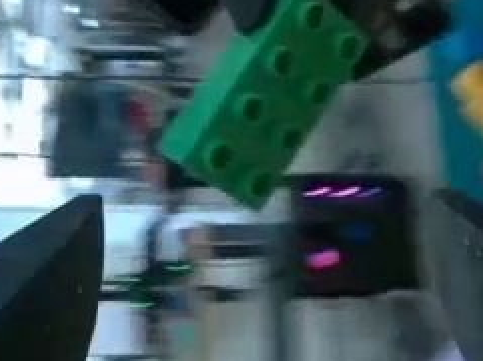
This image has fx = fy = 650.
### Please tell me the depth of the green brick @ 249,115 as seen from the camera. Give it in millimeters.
185 mm

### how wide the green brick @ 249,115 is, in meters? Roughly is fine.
0.03 m

